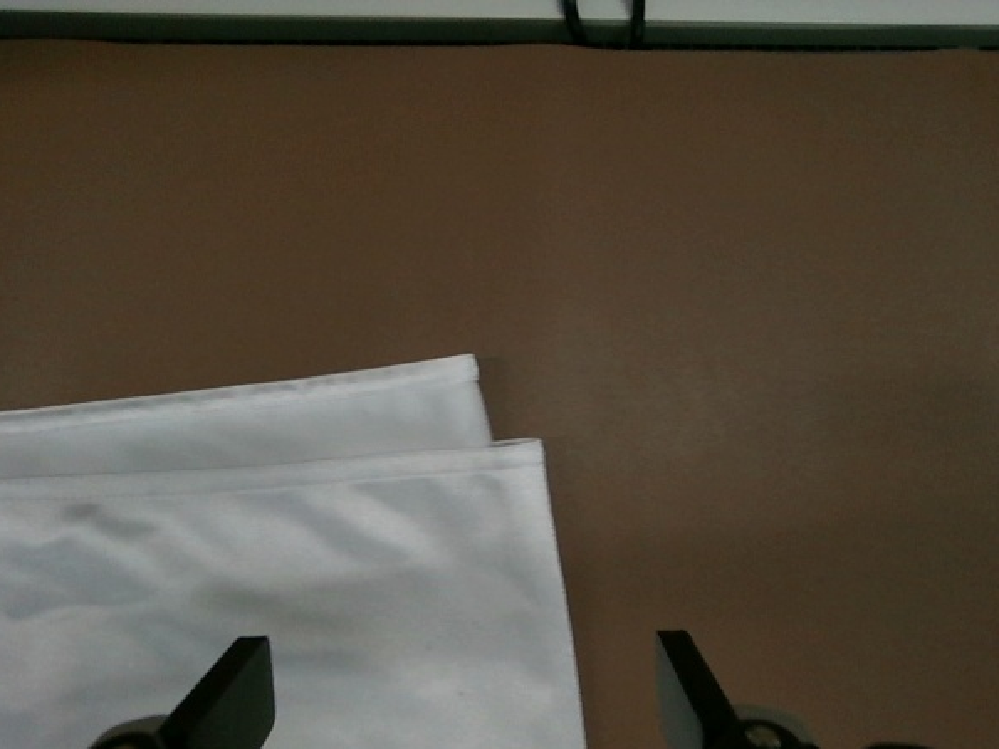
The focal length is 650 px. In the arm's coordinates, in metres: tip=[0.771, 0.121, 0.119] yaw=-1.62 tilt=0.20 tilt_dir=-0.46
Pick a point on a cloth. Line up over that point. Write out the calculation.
Cloth: pixel (398, 575)
Where the gripper would land: (460, 563)
Error right in the image ≈ -0.027 m
Error up in the image ≈ -0.004 m
Image right, in the arm's axes = (cos(yaw), sin(yaw)) = (cos(-1.62), sin(-1.62)) = (-0.049, -0.999)
Image up, in the arm's axes = (-sin(yaw), cos(yaw)) = (0.999, -0.049)
Move = error right × image right + error up × image up = -0.027 × (-0.049, -0.999) + (-0.004) × (0.999, -0.049) = (-0.003, 0.027) m
Target = tip + move = (0.771, 0.121) + (-0.003, 0.027) = (0.768, 0.148) m
Length of the move = √((-0.003)² + 0.027²) = 0.027 m
Lined up already (within 0.02 m)? 0.027 ≥ 0.02, so no
